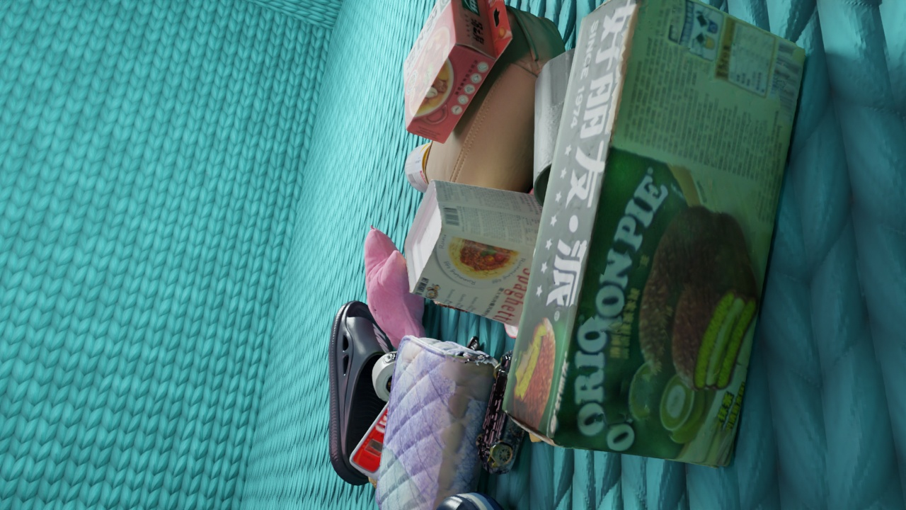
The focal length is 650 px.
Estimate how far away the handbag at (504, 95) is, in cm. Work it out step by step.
Endpoints: (516, 8), (473, 184)
Real span ≈ 18.0 cm
Apparent span = sqrt((516 - 473)^2 + (184 - 8)^2) = 181 px
Distance = focal length * real span / apparent span = 650 * 18.0 / 181 = 64.6 cm
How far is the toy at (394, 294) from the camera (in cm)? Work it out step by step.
Endpoints: (371, 228), (422, 337)
Real span ≈ 16.2 cm
Apparent span = sqrt((422 - 371)^2 + (337 - 228)^2) = 120 px
Distance = focal length * real span / apparent span = 650 * 16.2 / 120 = 87.8 cm
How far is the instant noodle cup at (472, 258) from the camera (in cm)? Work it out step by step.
Endpoints: (481, 186), (456, 309)
Real span ≈ 10.9 cm
Apparent span = sqrt((481 - 456)^2 + (309 - 186)^2) = 126 px
Distance = focal length * real span / apparent span = 650 * 10.9 / 126 = 56.2 cm
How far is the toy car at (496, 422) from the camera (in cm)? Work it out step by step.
Endpoints: (511, 357), (482, 466)
Real span ≈ 9.7 cm
Apparent span = sqrt((511 - 482)^2 + (466 - 357)^2) = 113 px
Distance = focal length * real span / apparent span = 650 * 9.7 / 113 = 55.8 cm
